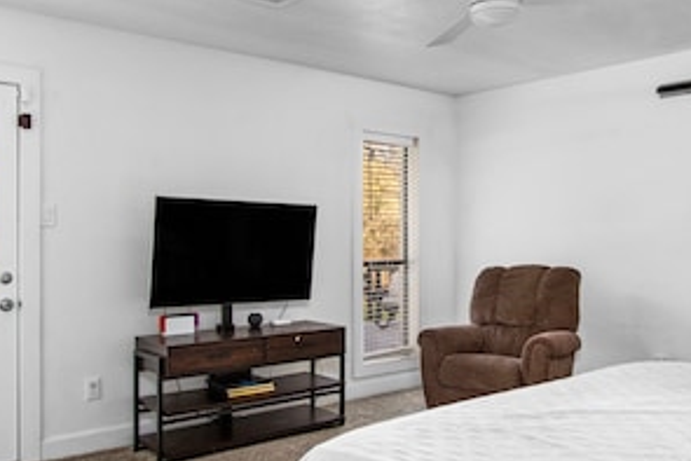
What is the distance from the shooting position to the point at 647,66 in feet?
16.5

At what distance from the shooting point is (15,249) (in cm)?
436

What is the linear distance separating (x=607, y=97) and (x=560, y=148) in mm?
534

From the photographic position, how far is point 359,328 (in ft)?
19.1

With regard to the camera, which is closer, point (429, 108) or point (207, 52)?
point (207, 52)

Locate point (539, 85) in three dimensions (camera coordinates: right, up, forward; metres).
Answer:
(1.53, 1.14, 5.79)

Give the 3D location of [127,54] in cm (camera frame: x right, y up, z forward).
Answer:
(-130, 106, 474)

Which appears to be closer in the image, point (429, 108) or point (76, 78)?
point (76, 78)

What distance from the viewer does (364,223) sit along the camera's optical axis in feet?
19.5

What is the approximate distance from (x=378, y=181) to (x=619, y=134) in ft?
6.27

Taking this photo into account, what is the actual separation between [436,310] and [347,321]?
0.98 metres

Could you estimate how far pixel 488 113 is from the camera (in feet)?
20.4

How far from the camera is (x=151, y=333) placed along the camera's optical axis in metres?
4.84

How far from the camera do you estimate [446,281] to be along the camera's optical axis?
6457mm

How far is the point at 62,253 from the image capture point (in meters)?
4.52

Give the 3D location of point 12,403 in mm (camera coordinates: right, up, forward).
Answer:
(-1804, -953, 4342)

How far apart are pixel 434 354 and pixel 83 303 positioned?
219 centimetres

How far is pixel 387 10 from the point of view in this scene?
13.4 feet

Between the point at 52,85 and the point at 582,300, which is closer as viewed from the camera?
the point at 52,85

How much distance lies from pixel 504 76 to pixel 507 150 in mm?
663

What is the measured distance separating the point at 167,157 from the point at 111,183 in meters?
0.39
